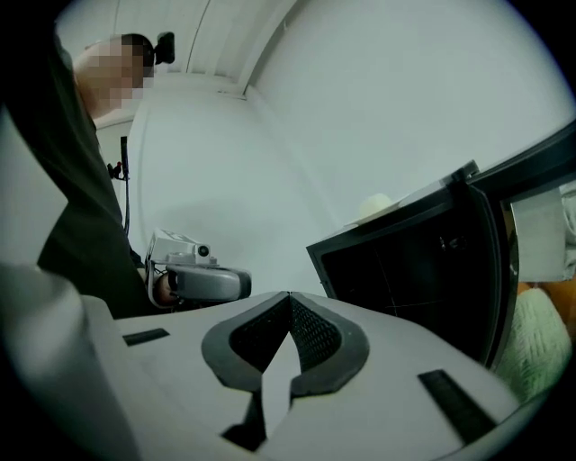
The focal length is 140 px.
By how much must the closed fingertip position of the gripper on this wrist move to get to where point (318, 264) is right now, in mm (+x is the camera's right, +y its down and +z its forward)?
(86, 47, 257)

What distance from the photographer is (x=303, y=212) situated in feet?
2.900

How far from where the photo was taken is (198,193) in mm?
600

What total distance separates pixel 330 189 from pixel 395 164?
39.4 cm

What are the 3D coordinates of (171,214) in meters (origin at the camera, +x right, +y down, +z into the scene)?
(-0.539, -0.061, 0.505)

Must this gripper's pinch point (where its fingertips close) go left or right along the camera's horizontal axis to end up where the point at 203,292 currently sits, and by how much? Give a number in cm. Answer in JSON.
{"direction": "left", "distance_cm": 7.0}

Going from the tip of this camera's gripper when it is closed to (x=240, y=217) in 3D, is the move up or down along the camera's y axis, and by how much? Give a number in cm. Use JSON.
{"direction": "up", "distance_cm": 10.7}

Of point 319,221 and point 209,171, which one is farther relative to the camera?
point 319,221

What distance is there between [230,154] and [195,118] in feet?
1.580

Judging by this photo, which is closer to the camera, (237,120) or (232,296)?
(232,296)

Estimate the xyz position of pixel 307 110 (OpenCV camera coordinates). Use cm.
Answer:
(12.6, -82.6, 77.4)

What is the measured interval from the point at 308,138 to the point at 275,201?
50.6 centimetres

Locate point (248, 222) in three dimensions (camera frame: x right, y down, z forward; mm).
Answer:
(-209, -27, 683)

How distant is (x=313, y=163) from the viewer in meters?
0.860

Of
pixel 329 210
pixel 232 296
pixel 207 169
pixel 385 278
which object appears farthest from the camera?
pixel 329 210

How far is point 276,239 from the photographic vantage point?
726 millimetres

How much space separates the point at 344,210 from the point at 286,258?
1.461 feet

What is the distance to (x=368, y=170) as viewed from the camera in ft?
2.065

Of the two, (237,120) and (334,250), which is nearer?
(334,250)

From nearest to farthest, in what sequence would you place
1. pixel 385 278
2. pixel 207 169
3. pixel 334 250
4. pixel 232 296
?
pixel 232 296 → pixel 334 250 → pixel 385 278 → pixel 207 169

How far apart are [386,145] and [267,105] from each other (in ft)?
3.694

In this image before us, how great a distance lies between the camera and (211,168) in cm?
67.5

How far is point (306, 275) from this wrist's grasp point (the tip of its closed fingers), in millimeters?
673

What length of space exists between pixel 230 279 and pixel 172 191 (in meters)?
0.715

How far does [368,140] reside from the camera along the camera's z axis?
1.904ft

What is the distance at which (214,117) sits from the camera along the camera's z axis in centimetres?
82.0

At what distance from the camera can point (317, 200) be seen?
2.894ft
